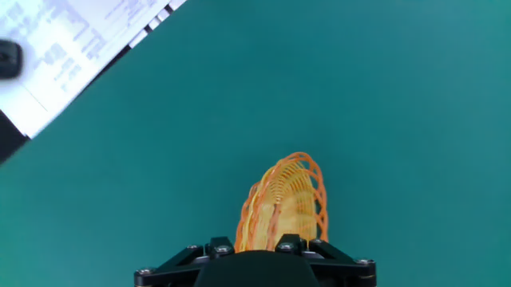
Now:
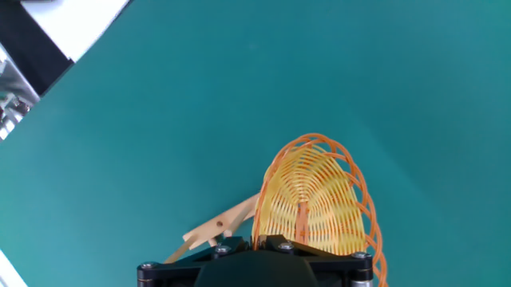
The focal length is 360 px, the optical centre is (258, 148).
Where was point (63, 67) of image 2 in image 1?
[17, 143]
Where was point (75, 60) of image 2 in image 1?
[31, 137]
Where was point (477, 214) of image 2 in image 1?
[440, 272]
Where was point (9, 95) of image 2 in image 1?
out of view
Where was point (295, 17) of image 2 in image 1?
[255, 93]
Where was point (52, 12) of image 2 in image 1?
[11, 90]
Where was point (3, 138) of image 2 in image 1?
out of view
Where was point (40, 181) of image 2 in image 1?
out of view
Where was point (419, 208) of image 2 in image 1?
[385, 270]
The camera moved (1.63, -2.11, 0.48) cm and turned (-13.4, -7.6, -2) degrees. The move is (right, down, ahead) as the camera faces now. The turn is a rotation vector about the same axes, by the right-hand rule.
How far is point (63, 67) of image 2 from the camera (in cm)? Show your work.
In image 1: (17, 143)
Lens distortion: small
With the camera's turn undone = (17, 143) rotated by (13.4, 7.6, 2) degrees = (76, 53)
Shift in y = 53 - 67 = -14 px
Pixels from centre = 53 - 148 = -95 px
Depth = (focal length · move down - pixels from centre · move ahead) / shift = (360 · (-2.11) - (-95) · 0.48) / (-14) = (-759.6 - (-45.6)) / (-14) = -714 / (-14) = 51.0 cm
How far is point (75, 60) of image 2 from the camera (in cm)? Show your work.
In image 1: (31, 137)
Lens distortion: small
With the camera's turn undone = (31, 137) rotated by (13.4, 7.6, 2) degrees = (88, 47)
Shift in x = 88 - 75 = 13 px
Pixels from centre = 88 - 258 = -170 px
Depth = (focal length · move right - pixels from centre · move ahead) / shift = (360 · 1.63 - (-170) · 0.48) / 13 = (586.8 - (-81.6)) / 13 = 668.4 / 13 = 51.4 cm
